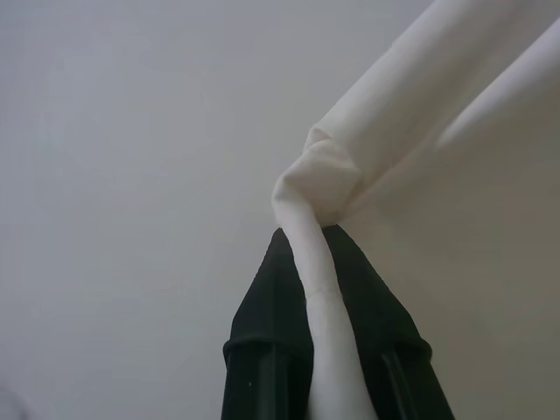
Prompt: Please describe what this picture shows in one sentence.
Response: Two dark gripper fingers are holding a bunched piece of white cloth against a plain, pale grey background.

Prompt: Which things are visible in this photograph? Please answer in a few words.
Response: White cloth, dark gripper fingers, pale background

Prompt: Quick one: depth of point (352,179) in millimetres? Just the number.
Response: 82

Prompt: Distance, the point at (318,171) to point (280,269) in millimetres? Just the number.
Response: 25

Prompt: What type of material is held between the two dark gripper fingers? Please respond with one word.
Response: Fabric

Prompt: is the camera less than 100 mm away from the point at (318,171)
Write 1 for yes and 0 for no.
Response: 1

